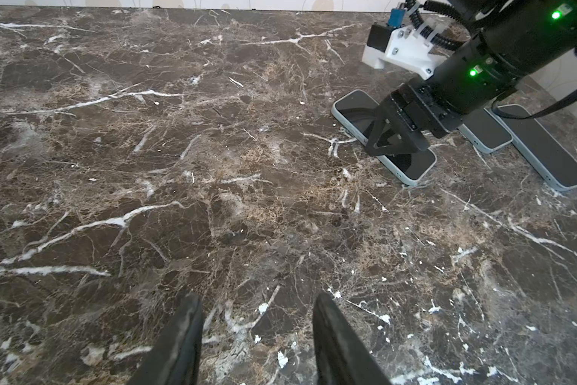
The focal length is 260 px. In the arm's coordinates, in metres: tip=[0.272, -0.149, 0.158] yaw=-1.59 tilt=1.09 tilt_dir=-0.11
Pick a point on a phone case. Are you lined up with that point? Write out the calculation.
Phone case: at (339, 116)
Spot straight below the gripper: (224, 338)
Gap right in the image ≈ 0.149 m
Gap up in the image ≈ 0.253 m
Image right, in the arm's axes = (cos(yaw), sin(yaw)) = (cos(-1.59), sin(-1.59)) = (-0.019, -1.000)
Image up, in the arm's axes = (-sin(yaw), cos(yaw)) = (1.000, -0.019)
Move = gap right × image right + gap up × image up = 0.149 × (-0.019, -1.000) + 0.253 × (1.000, -0.019) = (0.250, -0.154) m
Goal = tip + move = (0.272, -0.149) + (0.250, -0.154) = (0.522, -0.303) m
Length of the move = √(0.250² + (-0.154)²) = 0.294 m
Lined up (within 0.02 m)? 0.294 ≥ 0.02, so no
